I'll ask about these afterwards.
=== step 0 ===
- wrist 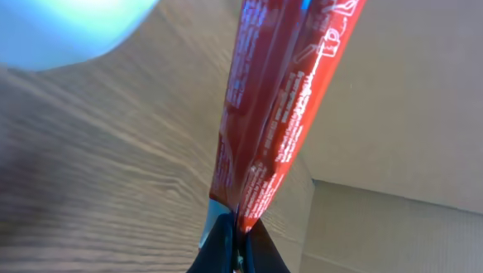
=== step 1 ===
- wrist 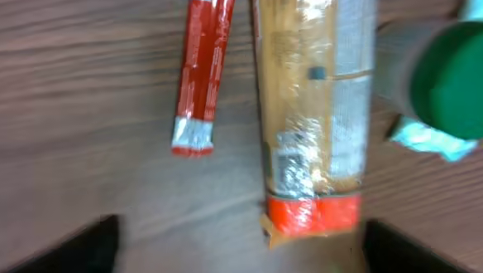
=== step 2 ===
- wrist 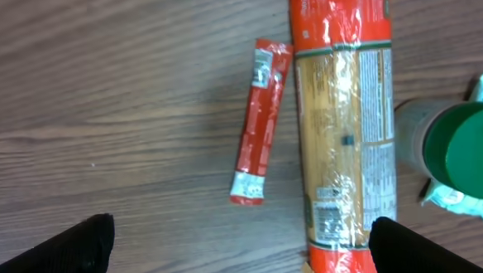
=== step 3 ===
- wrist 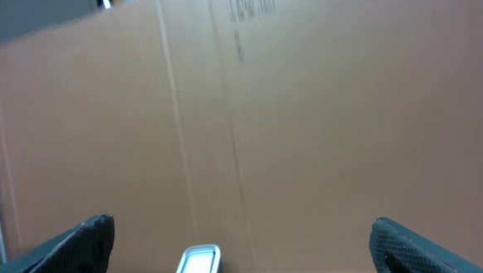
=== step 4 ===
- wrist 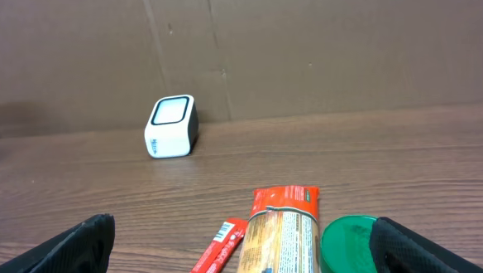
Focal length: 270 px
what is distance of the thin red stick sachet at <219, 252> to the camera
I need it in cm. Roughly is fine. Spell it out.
thirty centimetres
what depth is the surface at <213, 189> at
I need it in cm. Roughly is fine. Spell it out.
forty-two centimetres
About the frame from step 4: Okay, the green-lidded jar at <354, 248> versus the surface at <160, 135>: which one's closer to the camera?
the green-lidded jar at <354, 248>
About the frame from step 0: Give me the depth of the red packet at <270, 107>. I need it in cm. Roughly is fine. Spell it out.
seven centimetres
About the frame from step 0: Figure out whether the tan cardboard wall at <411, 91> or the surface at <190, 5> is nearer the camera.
the surface at <190, 5>
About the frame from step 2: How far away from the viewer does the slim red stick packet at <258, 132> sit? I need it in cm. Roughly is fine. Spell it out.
twenty-five centimetres
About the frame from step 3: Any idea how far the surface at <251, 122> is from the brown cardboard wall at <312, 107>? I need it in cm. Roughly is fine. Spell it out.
fifteen centimetres
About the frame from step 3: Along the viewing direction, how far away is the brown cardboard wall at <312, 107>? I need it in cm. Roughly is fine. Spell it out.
sixty-one centimetres
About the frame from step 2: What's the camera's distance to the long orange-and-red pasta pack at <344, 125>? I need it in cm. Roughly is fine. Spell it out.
twenty-two centimetres
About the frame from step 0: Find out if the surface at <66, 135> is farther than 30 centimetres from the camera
no
